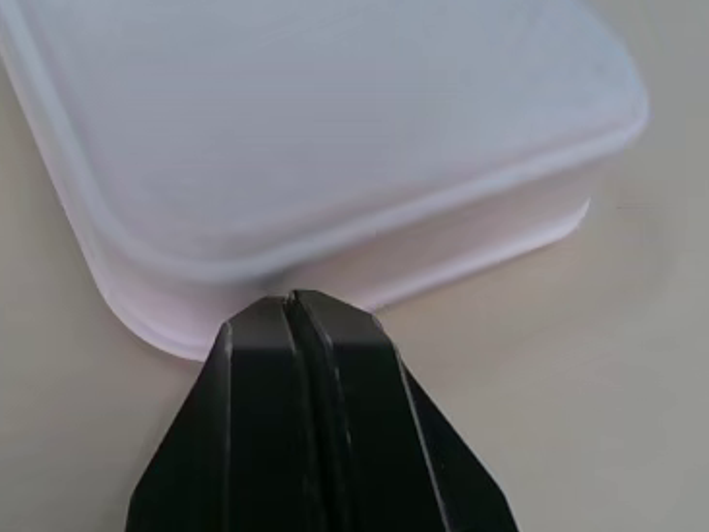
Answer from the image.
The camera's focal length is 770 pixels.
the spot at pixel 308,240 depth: 9.3 cm.
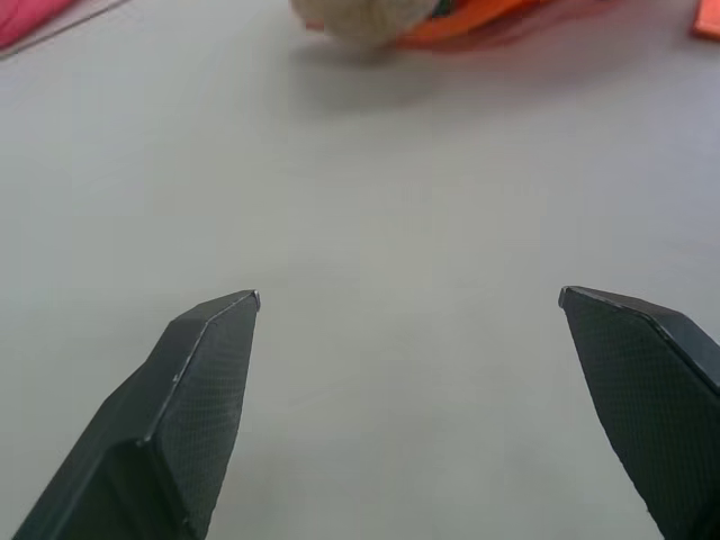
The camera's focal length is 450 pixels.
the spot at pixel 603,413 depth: 8.4 cm.
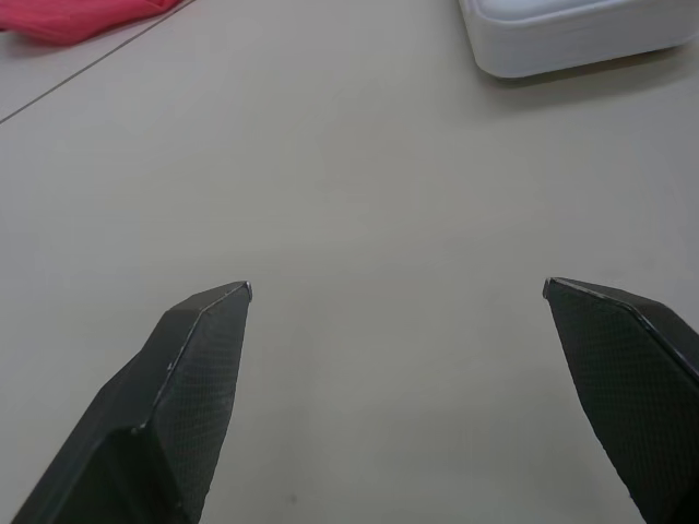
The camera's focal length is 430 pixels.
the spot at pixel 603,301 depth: 7.7 cm.
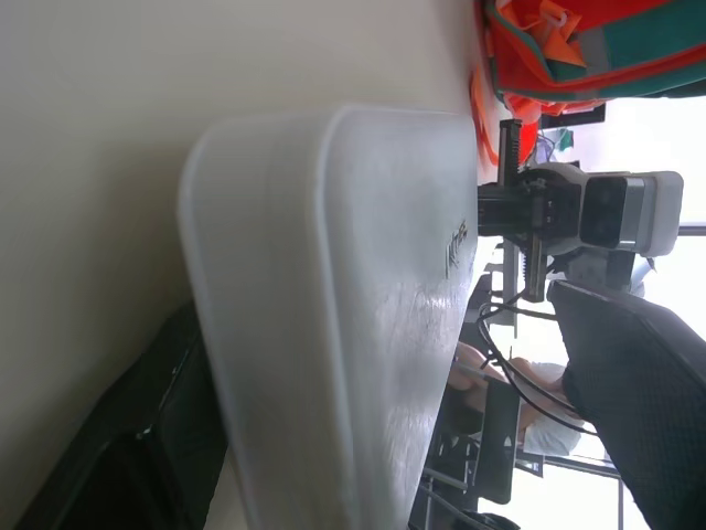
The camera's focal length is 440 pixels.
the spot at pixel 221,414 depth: 6.9 cm.
